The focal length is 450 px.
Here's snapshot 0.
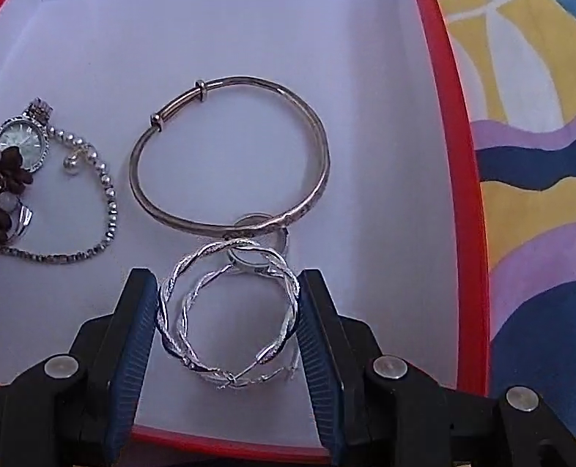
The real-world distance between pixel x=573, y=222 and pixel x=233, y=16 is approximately 16.9 cm.
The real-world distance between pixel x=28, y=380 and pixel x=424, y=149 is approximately 13.1 cm.
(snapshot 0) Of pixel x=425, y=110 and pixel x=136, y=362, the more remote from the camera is pixel x=425, y=110.
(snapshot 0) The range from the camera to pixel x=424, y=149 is 14.5 cm.
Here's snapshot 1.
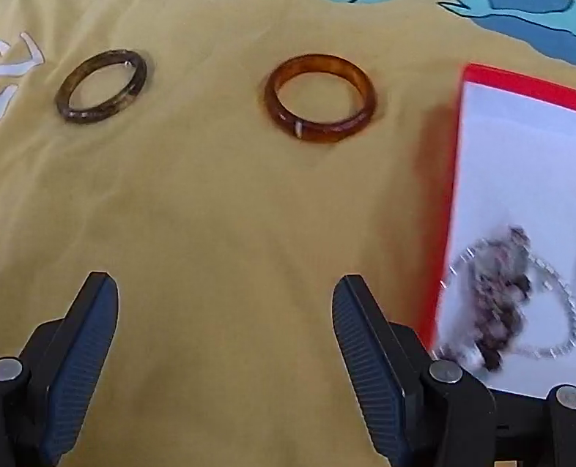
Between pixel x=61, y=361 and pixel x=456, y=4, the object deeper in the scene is pixel x=456, y=4.
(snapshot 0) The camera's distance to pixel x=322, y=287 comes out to 11.2 cm.
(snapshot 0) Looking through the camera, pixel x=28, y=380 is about 7.1 cm away.
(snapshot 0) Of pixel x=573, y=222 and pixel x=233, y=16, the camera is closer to pixel x=573, y=222.
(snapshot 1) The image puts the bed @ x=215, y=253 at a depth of 23.7 cm.
